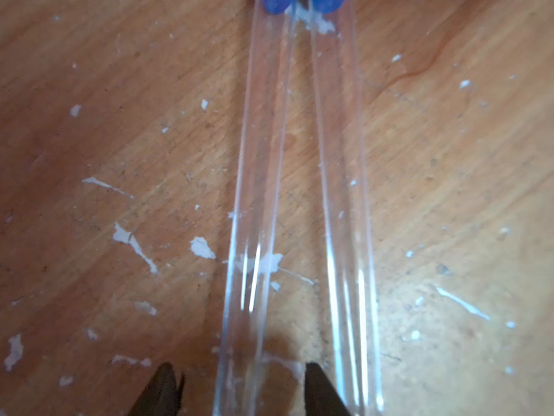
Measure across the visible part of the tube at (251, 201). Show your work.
Real size ≈ 1.5 cm
Edges: (235, 200), (276, 204)
Apparent size = sqrt((276 - 235)^2 + (204 - 200)^2) = 41 px
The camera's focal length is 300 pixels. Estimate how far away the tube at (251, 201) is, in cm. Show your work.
Distance = focal length * real size / apparent size = 300 * 1.5 / 41 = 11.0 cm
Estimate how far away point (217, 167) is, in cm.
10.8
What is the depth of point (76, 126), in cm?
10.8
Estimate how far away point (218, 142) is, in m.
0.11
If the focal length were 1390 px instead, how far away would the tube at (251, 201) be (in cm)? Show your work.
Distance = focal length * real size / apparent size = 1390 * 1.5 / 41 = 50.9 cm
